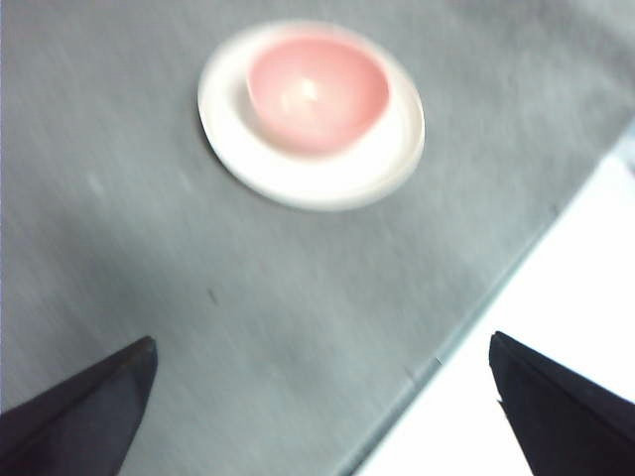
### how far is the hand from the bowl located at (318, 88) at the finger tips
0.356 meters

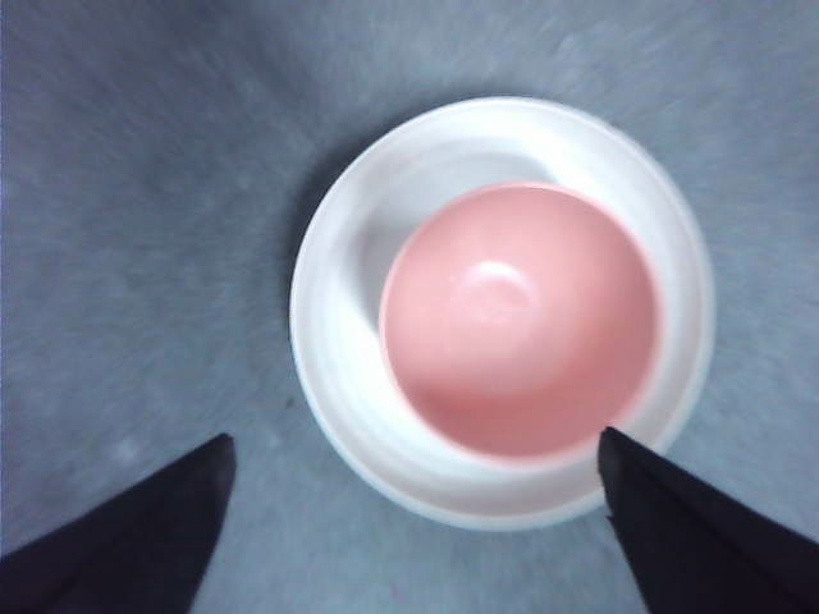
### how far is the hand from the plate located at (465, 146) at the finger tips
0.195 meters

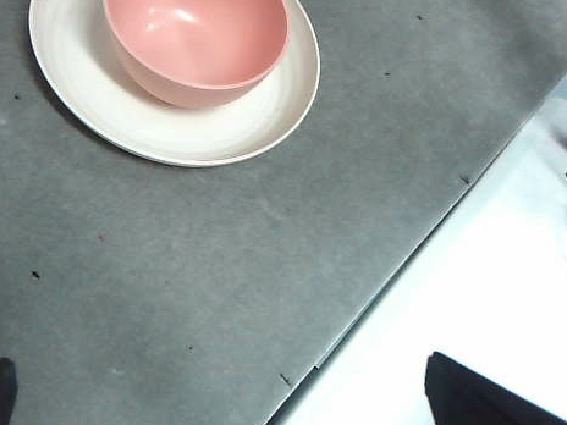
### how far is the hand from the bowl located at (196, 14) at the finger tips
0.353 meters

